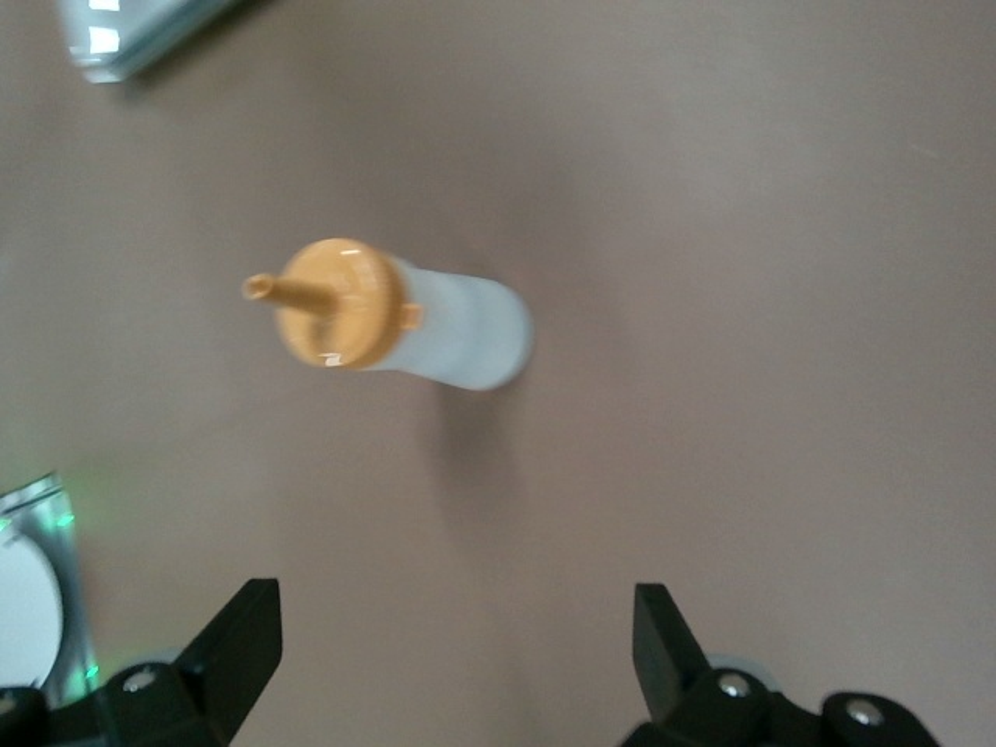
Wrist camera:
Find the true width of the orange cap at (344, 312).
About 5.7 centimeters
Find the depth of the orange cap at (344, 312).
About 24.9 centimeters
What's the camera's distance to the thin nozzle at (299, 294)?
About 23.9 centimeters
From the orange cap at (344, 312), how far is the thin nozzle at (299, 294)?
About 1.9 centimeters
